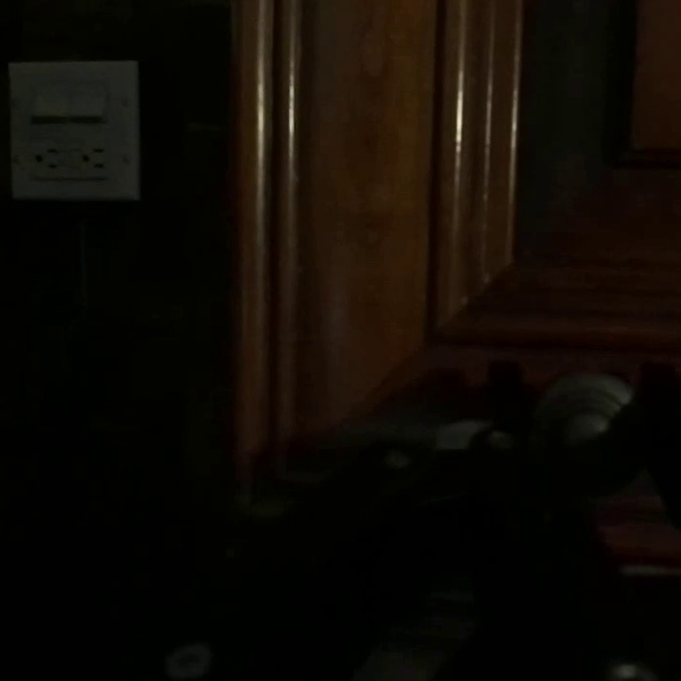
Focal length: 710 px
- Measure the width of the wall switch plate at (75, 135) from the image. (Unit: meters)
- 0.112 meters
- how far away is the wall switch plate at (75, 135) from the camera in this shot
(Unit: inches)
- 23.2 inches
